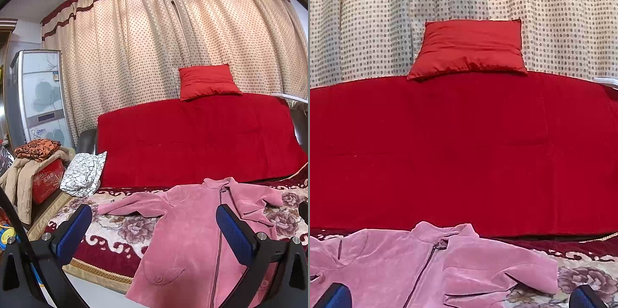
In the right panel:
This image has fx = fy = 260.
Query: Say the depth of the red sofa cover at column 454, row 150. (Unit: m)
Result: about 0.78 m
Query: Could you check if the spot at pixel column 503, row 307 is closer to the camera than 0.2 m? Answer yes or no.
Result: no
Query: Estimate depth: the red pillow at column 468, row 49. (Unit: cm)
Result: about 90 cm
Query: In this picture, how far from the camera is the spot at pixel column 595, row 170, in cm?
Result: about 73 cm
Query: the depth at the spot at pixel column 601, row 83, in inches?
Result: about 33 in
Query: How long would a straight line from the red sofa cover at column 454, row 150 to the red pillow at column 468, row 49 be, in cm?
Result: about 39 cm
